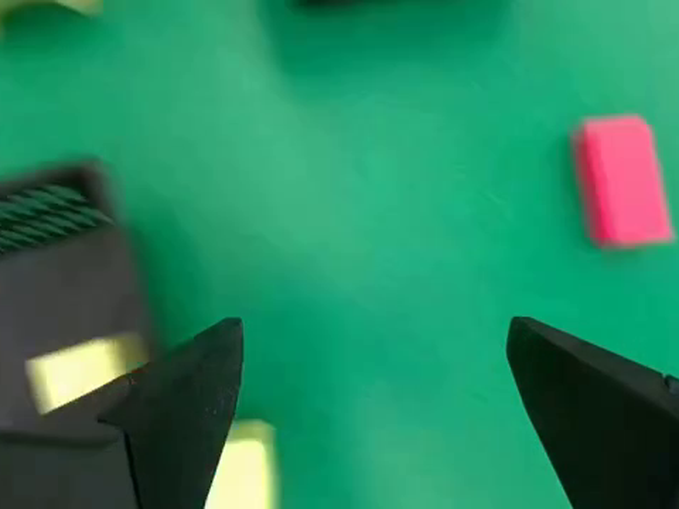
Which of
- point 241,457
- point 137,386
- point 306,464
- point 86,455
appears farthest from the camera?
point 306,464

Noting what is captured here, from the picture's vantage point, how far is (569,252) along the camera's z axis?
223mm

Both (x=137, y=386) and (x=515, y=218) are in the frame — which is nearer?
(x=137, y=386)

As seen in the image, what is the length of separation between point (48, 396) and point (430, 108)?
206mm

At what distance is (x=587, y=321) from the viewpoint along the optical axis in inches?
8.66

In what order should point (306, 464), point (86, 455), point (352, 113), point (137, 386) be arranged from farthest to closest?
point (352, 113)
point (306, 464)
point (137, 386)
point (86, 455)

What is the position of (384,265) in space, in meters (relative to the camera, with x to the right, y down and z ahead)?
(0.021, 0.005, 0.214)

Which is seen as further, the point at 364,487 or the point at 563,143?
the point at 563,143

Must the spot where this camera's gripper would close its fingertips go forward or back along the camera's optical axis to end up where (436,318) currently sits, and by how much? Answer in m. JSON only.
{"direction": "forward", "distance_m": 0.104}

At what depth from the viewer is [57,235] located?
193 mm

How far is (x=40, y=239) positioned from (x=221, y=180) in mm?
81

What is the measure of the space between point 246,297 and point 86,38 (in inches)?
5.71

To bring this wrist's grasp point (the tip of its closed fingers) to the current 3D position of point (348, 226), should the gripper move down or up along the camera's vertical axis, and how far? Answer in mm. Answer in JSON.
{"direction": "up", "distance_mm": 32}

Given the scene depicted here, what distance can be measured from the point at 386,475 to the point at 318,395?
47mm

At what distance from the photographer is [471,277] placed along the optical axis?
21.7 cm

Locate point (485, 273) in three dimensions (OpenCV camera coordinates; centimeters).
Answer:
(6.9, 0.9, 21.8)

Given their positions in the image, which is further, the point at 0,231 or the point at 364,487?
the point at 364,487

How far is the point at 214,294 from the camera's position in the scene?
8.09 inches

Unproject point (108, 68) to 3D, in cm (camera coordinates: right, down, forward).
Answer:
(-10.9, -8.8, 21.4)

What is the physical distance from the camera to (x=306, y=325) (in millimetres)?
208

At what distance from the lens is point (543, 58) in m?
0.24

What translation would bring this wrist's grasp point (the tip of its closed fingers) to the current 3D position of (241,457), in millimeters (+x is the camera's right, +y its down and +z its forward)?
(-45, 55, 57)

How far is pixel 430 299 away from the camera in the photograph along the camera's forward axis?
0.702ft

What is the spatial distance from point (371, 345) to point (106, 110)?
0.538 ft

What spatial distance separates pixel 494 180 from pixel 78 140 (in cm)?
19.7

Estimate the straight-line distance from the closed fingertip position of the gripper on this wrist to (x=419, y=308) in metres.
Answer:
0.11

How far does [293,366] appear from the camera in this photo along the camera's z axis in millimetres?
205
